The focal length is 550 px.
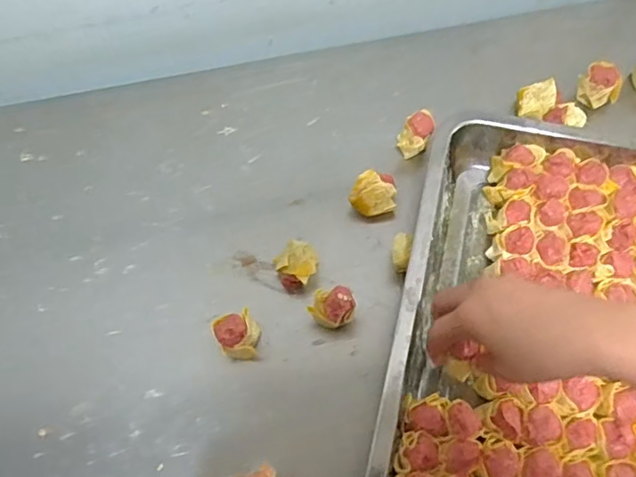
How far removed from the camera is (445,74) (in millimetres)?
578

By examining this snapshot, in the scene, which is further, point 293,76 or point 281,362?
point 293,76

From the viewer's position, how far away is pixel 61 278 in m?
0.515

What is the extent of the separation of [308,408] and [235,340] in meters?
0.087

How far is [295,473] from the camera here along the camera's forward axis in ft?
1.445

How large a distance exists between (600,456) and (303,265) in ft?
0.880

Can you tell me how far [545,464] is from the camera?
39.4 cm

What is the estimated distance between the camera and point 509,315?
0.338 metres

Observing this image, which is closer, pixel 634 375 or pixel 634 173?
pixel 634 375

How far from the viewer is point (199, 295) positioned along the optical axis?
1.630 feet

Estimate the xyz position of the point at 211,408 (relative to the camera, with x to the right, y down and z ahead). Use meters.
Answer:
(-0.090, 0.144, 0.463)

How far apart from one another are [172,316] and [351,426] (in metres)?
0.184

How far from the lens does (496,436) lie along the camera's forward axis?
40.7cm

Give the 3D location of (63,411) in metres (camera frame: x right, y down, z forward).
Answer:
(-0.215, 0.147, 0.463)

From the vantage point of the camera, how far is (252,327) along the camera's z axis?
0.468 metres

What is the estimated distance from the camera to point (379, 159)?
545 millimetres

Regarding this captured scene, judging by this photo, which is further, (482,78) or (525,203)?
(482,78)

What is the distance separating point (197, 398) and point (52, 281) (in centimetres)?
18.1

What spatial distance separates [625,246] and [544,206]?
0.072 metres

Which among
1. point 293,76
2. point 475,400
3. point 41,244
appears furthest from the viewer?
point 293,76

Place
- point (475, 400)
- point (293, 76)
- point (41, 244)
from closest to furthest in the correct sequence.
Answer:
point (475, 400) < point (41, 244) < point (293, 76)

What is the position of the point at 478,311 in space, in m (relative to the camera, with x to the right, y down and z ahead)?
(0.103, 0.046, 0.349)

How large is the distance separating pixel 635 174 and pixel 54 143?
570 mm
